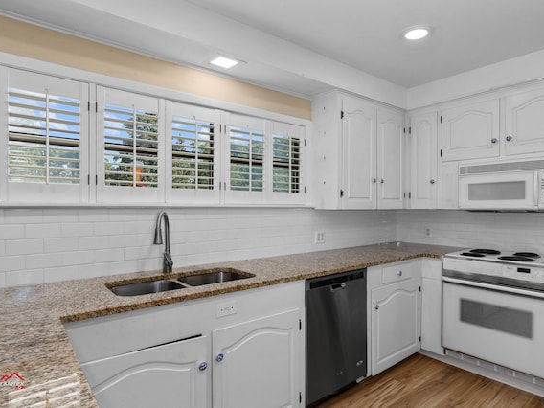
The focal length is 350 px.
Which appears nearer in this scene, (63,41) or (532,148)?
(63,41)

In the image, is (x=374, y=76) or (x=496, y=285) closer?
(x=496, y=285)

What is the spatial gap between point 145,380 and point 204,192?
1255 millimetres

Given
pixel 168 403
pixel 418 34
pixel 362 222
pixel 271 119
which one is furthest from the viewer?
pixel 362 222

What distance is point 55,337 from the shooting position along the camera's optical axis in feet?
3.79

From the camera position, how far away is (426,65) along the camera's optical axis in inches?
117

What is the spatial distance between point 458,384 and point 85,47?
3.34 meters

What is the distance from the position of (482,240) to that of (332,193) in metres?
1.57

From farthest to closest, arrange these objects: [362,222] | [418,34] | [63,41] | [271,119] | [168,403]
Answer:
[362,222] > [271,119] > [418,34] > [63,41] > [168,403]

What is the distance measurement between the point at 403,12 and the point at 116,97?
1819 millimetres

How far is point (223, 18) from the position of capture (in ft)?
7.21

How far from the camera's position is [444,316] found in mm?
2905

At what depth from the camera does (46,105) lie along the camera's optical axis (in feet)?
6.30

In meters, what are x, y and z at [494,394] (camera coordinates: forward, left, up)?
(2.46, -1.57, -1.34)

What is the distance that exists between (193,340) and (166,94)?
1.51 metres

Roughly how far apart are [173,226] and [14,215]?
2.78 ft

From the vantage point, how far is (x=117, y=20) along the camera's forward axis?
1863 millimetres

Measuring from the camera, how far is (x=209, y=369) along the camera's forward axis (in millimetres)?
1782

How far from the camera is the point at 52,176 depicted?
1.94 m

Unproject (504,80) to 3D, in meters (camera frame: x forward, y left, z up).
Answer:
(2.88, -1.91, 1.01)

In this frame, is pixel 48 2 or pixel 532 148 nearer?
pixel 48 2

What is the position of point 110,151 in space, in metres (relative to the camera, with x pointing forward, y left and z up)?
(2.12, 0.95, 0.31)

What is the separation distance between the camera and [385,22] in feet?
7.49
